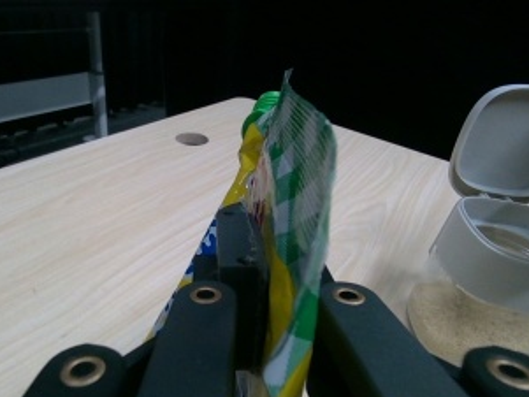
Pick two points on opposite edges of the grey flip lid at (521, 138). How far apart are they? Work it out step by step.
Real size ≈ 8.0 cm
Edge pixels: (515, 195), (528, 85)
Size in pixels = √((528 - 515)² + (195 - 85)²) = 111 px
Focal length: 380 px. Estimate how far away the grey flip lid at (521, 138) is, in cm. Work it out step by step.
Depth = focal length · real size / size in pixels = 380 · 8.0 / 111 = 27.4 cm
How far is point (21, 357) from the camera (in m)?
0.247
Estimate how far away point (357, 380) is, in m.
0.054
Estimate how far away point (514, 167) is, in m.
0.275
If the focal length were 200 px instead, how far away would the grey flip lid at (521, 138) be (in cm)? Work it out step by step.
Depth = focal length · real size / size in pixels = 200 · 8.0 / 111 = 14.4 cm
